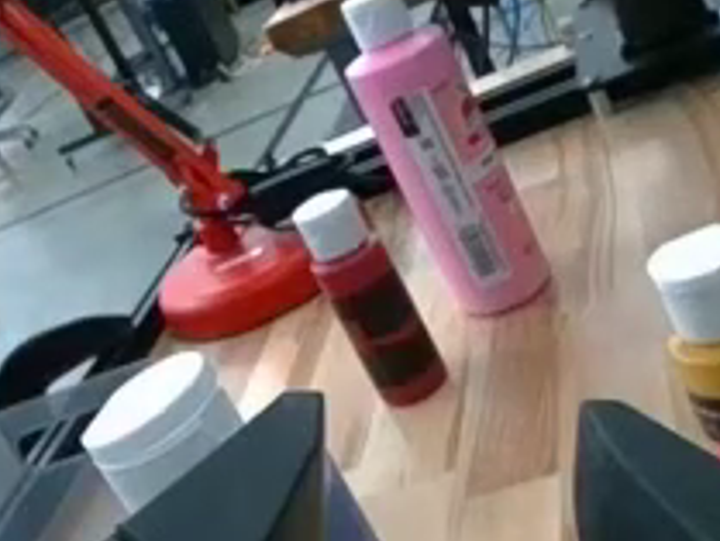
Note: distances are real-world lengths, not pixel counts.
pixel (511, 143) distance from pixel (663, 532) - 68.7 centimetres
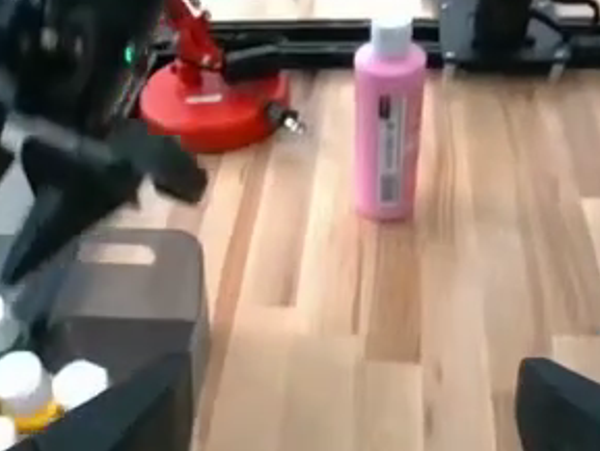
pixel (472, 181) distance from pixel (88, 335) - 34.1 centimetres
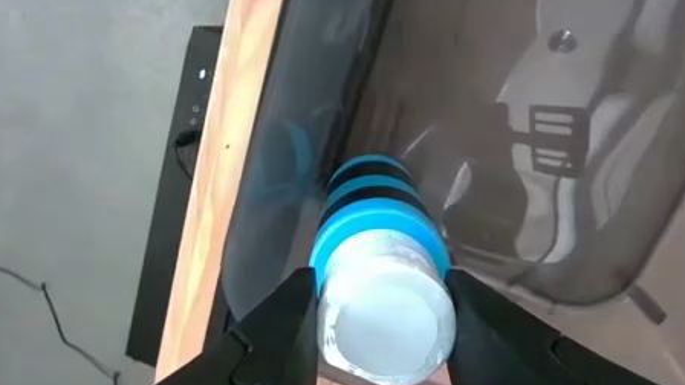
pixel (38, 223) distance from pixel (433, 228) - 140.3 centimetres
